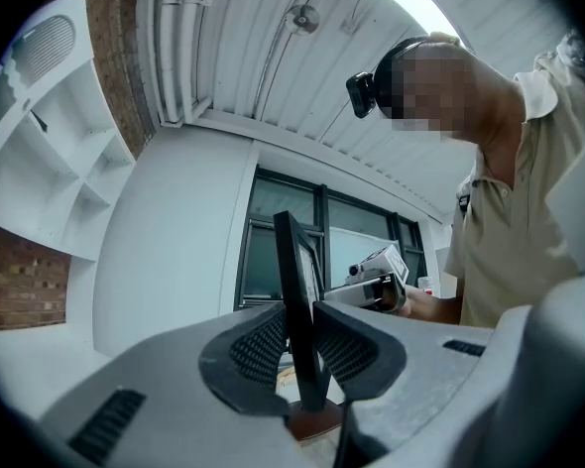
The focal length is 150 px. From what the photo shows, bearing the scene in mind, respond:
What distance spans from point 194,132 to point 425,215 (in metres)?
4.314

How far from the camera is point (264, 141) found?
1502 mm

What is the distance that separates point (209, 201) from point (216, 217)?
158 mm

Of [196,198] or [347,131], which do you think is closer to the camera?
[196,198]

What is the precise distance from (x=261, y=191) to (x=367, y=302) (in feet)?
5.864

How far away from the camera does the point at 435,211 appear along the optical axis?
279.3 centimetres

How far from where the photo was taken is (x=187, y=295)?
90.3 cm

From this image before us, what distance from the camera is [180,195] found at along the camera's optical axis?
1.071 m

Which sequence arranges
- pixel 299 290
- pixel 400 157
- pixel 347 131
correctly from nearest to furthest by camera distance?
1. pixel 299 290
2. pixel 347 131
3. pixel 400 157

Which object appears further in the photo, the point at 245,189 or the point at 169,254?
the point at 245,189

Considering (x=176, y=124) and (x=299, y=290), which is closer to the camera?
(x=299, y=290)

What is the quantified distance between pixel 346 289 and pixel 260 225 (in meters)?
1.420

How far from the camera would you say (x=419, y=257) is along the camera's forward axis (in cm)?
265.8

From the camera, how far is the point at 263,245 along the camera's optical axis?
155.9cm

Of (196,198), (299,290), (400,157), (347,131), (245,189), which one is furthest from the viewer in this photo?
(400,157)

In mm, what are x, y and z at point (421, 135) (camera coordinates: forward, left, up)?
(1318, -1653, 1264)

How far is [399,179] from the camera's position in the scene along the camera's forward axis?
2122mm

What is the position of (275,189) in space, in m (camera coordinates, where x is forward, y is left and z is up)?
(1.870, 0.225, 0.568)

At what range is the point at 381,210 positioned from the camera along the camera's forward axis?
8.107ft

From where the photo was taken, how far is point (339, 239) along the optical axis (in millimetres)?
1930

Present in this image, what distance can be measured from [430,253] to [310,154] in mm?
3173

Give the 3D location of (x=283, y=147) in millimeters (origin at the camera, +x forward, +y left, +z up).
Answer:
(1540, 111, 979)

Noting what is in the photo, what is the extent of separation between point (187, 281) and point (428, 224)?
13.679 feet
